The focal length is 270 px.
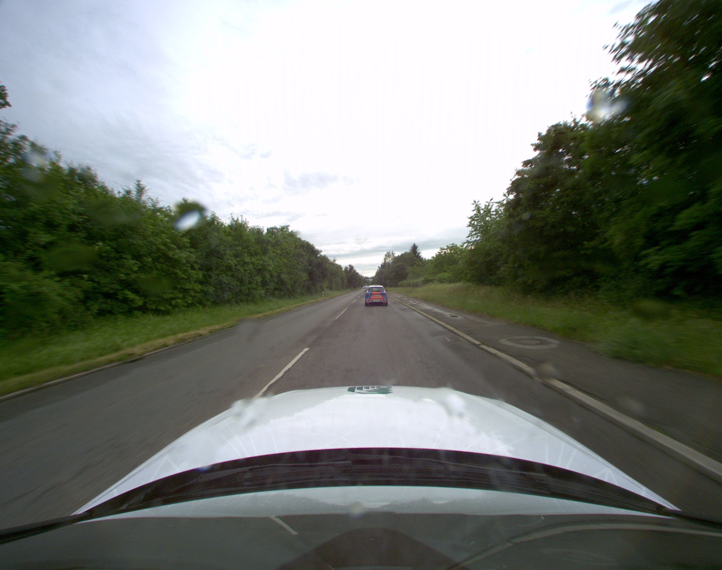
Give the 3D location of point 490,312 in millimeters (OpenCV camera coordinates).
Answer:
(5196, 1200, 11270)

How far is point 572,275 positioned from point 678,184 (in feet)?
19.9

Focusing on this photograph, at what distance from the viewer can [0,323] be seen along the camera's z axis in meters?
7.93

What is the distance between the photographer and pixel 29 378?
209 inches

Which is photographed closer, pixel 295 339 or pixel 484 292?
pixel 295 339

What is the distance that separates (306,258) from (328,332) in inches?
1175

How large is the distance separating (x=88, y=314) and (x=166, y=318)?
317cm

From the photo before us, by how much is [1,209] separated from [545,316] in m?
16.8

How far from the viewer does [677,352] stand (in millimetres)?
4360

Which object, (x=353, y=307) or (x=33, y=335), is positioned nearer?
(x=33, y=335)

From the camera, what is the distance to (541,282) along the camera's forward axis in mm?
11508

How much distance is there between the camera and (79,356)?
7247 mm

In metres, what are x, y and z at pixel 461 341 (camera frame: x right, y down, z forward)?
(2.52, 1.52, 7.16)

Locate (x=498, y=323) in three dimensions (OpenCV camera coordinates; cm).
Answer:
(451, 136, 923)

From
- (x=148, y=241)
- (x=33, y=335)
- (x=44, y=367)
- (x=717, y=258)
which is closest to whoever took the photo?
(x=717, y=258)

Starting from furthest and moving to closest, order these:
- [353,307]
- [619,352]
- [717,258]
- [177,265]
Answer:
[353,307], [177,265], [717,258], [619,352]

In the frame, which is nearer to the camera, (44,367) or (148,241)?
(44,367)

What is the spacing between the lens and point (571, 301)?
1100 cm

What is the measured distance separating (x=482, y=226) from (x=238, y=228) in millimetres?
18951

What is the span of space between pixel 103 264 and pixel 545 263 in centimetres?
1998

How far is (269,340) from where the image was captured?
8.25 metres

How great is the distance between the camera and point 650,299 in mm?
8499

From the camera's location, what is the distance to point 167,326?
11.2 metres
